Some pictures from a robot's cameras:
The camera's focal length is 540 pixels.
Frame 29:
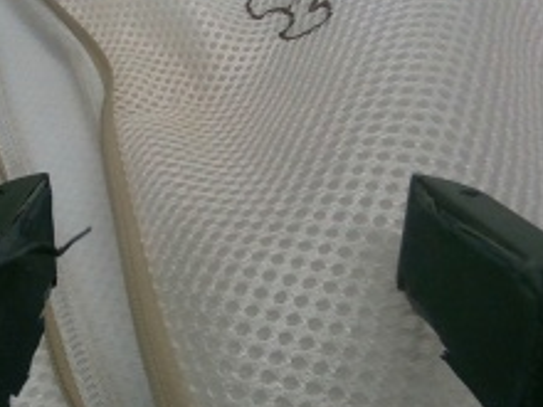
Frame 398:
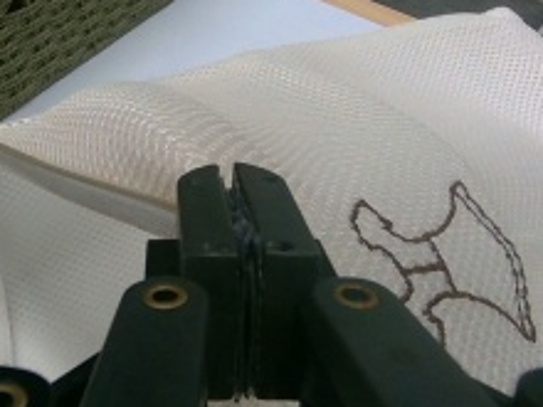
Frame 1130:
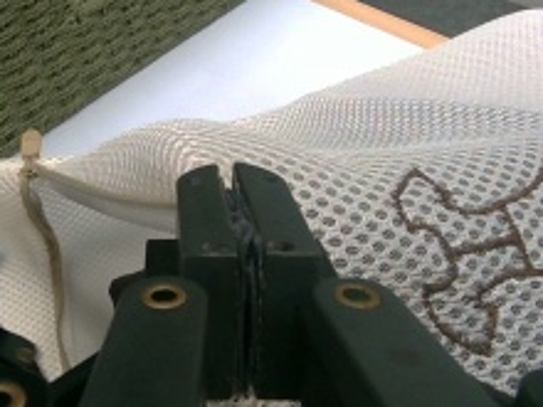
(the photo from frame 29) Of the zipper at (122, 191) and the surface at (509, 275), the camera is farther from the zipper at (122, 191).
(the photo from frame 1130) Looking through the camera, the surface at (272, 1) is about 47cm away.
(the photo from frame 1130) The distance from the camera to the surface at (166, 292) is 7cm.
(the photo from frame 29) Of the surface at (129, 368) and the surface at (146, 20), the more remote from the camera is the surface at (146, 20).
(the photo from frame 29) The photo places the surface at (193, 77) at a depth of 18cm.
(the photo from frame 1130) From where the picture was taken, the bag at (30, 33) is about 32cm away.
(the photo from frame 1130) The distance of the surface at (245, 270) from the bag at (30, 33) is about 30cm.
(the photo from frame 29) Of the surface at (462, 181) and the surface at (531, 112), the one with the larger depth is the surface at (531, 112).
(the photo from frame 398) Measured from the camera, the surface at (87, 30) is 37cm away.
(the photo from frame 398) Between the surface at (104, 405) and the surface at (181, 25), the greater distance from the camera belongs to the surface at (181, 25).
